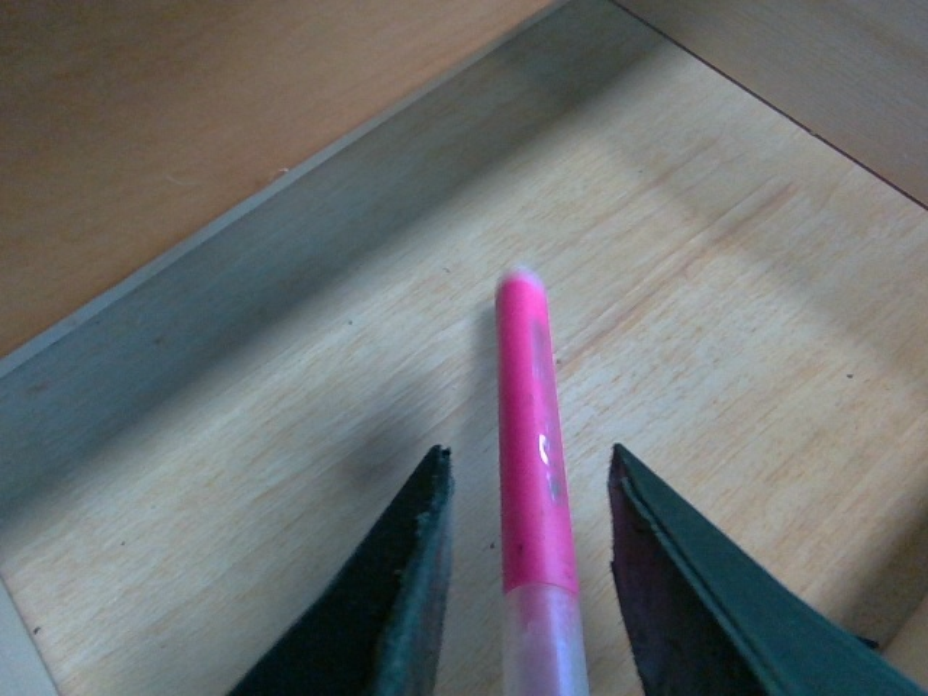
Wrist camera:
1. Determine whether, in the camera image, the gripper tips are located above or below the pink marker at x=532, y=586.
The gripper tips appear above the pink marker at x=532, y=586 in the camera image.
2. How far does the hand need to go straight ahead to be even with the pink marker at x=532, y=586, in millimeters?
The pink marker at x=532, y=586: 14 mm.
